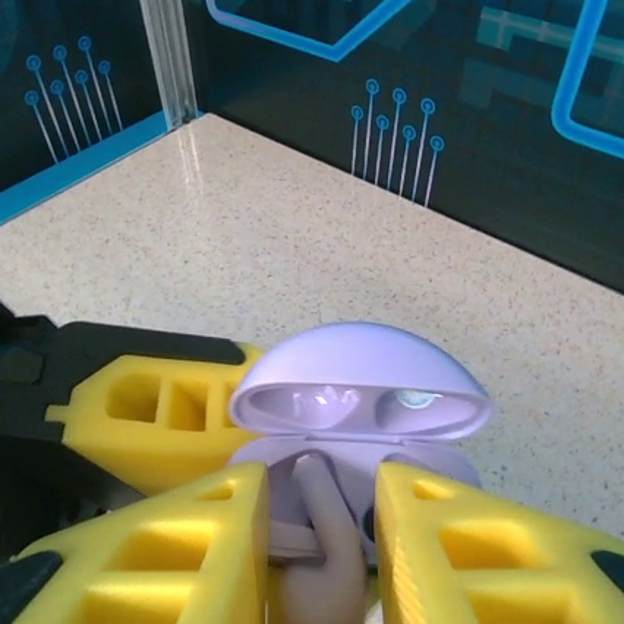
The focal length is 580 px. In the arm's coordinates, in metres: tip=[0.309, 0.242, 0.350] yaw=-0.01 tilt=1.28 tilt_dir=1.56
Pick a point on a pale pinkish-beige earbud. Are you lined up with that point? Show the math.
Pale pinkish-beige earbud: pixel (320, 513)
Spot straight below the gripper: (322, 507)
Error right in the image ≈ 0.000 m
Error up in the image ≈ -0.001 m
Image right, in the arm's axes = (cos(yaw), sin(yaw)) = (cos(-0.01), sin(-0.01)) = (1.000, -0.010)
Image up, in the arm's axes = (-sin(yaw), cos(yaw)) = (0.010, 1.000)
Move = error right × image right + error up × image up = 0.000 × (1.000, -0.010) + (-0.001) × (0.010, 1.000) = (0.000, -0.001) m
Target = tip + move = (0.309, 0.242) + (0.000, -0.001) = (0.309, 0.241) m
Length of the move = √(0.000² + (-0.001)²) = 0.001 m
Lined up (within 0.02 m)? 0.001 < 0.02, so yes
